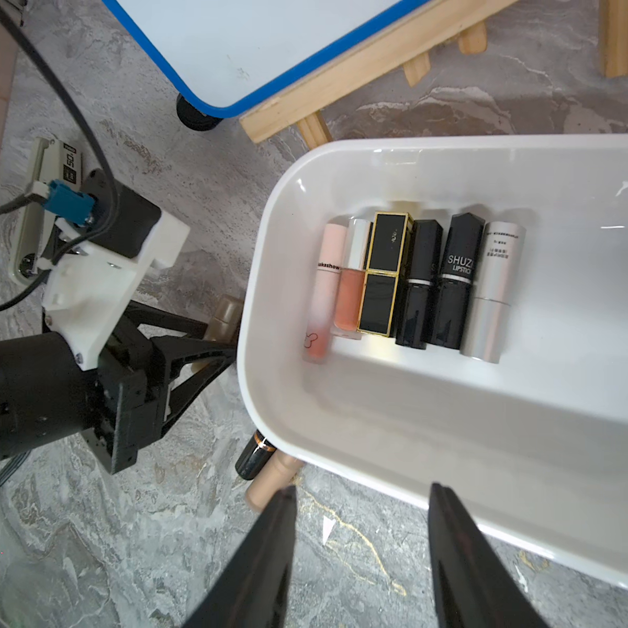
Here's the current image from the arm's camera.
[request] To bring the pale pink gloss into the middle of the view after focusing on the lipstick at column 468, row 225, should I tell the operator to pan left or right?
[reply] left
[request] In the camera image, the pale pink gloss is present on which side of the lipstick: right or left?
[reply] left
